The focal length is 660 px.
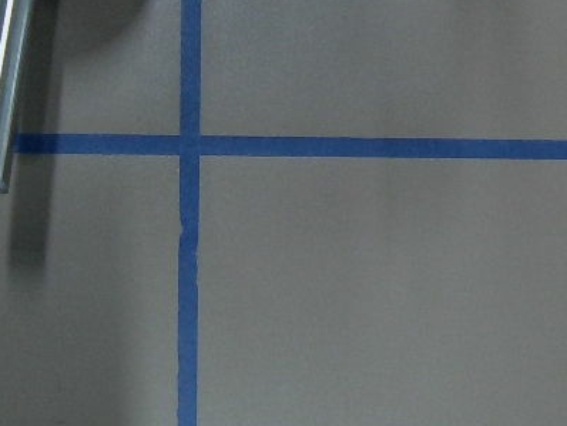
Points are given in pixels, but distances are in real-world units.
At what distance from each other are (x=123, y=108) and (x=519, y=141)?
0.200m

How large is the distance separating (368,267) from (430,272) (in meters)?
0.032

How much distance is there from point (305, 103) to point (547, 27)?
13.0 cm

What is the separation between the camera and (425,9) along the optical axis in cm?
34.1

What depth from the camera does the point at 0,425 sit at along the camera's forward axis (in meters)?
0.316

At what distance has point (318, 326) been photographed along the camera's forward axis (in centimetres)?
32.9

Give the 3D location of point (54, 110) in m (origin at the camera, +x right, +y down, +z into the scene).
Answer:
(-0.113, -0.050, 0.327)

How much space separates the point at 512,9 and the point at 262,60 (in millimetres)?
130

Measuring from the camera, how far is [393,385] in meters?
0.330

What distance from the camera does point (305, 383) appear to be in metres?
0.327

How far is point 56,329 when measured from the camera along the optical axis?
0.321 metres

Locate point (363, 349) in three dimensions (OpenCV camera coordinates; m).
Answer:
(0.041, 0.069, 0.330)

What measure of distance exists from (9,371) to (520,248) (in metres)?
0.264

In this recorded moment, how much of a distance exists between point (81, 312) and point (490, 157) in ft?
0.722

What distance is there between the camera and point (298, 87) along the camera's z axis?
33.5cm

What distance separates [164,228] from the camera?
1.073ft

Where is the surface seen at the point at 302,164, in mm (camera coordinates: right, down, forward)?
(10, -24, 333)

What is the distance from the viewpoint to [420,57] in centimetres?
34.0
